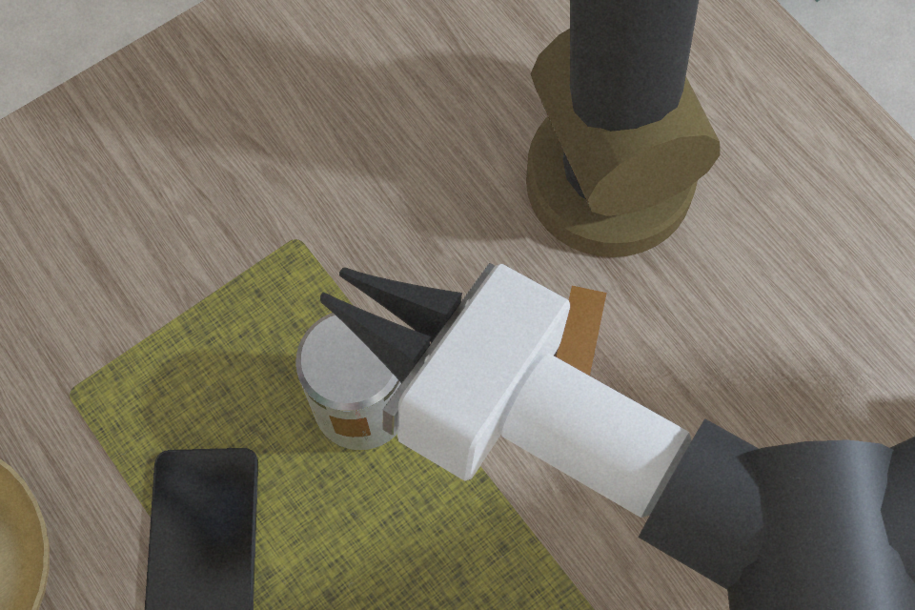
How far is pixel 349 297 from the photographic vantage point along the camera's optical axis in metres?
0.996

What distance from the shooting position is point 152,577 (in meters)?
0.907

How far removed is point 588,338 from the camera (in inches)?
36.95

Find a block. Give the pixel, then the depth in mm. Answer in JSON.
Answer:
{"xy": [581, 328], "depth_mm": 942}

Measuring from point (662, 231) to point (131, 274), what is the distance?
16.76 inches

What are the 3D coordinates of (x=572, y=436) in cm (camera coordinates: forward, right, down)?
(53.9, 5.0, 5.6)

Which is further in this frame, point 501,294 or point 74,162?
point 74,162

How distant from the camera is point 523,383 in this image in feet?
1.793

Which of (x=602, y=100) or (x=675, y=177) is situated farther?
(x=675, y=177)

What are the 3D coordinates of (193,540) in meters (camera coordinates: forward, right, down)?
(0.917, -0.193, 0.173)

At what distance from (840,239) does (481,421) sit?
57.1cm

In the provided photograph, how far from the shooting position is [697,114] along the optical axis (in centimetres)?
88.3

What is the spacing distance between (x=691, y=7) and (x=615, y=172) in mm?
150

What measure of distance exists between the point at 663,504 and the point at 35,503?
0.527 m

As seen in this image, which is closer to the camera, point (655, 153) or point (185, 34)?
point (655, 153)

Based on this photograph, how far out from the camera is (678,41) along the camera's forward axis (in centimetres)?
78.1

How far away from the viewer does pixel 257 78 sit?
1073 mm

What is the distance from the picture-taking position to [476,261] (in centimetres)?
100.6
